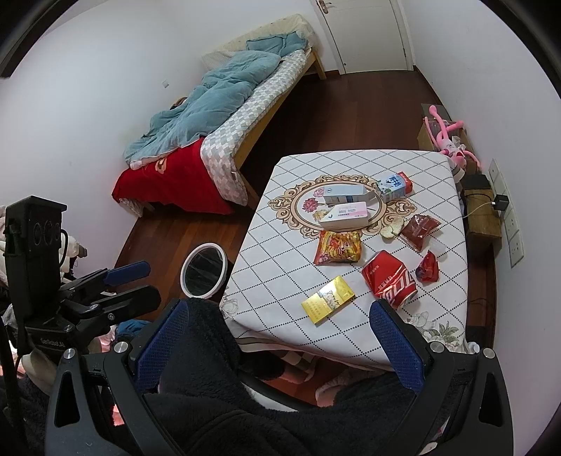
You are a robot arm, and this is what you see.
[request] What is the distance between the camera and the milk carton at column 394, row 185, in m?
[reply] 0.449 meters
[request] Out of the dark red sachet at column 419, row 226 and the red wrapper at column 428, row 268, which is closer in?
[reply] the red wrapper
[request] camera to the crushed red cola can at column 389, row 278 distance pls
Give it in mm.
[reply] 347 millimeters
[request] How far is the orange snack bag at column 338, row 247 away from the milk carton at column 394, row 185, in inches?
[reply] 8.1 inches
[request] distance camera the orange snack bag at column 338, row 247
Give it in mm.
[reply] 446 millimeters
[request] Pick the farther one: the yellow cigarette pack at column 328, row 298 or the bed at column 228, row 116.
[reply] the bed
